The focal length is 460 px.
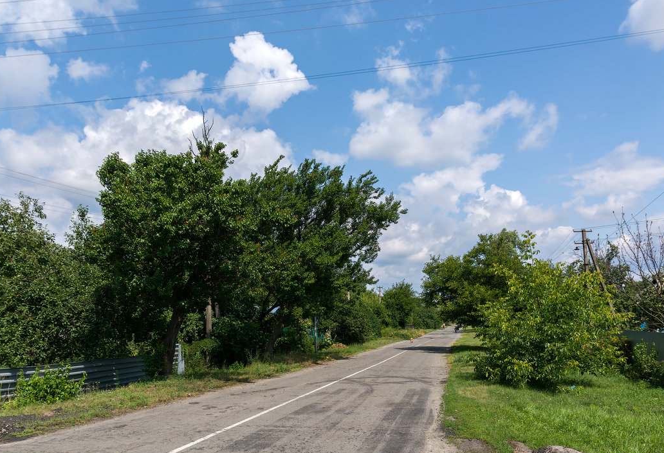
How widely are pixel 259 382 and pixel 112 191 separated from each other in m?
8.75

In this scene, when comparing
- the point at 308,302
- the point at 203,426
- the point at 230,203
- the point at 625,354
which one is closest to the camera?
the point at 203,426

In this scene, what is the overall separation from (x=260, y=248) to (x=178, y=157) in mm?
5234

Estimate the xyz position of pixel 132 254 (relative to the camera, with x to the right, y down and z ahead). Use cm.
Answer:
(-617, 87, 1453)

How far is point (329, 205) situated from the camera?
25.4m

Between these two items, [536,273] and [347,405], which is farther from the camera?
[536,273]

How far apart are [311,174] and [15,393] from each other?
16.4 m

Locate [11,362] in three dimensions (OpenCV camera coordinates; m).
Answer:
(-8.19, 3.49, 12.04)

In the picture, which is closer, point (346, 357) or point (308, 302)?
point (308, 302)

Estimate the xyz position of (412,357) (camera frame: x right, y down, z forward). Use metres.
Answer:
(5.21, 8.46, 29.32)

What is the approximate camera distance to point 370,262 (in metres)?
27.8

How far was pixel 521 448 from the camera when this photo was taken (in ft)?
23.7

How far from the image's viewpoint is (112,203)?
14077 millimetres

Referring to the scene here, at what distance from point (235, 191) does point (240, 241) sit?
1797 millimetres

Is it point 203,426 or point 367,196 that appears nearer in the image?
point 203,426

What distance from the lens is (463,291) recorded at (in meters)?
35.2

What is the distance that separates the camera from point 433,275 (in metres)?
40.1

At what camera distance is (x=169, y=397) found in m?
13.3

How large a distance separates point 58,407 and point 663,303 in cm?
2115

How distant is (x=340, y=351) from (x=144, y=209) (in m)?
24.9

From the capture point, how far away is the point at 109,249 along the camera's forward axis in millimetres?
14212

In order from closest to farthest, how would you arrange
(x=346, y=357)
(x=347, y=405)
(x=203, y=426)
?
(x=203, y=426), (x=347, y=405), (x=346, y=357)

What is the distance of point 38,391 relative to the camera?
12003mm
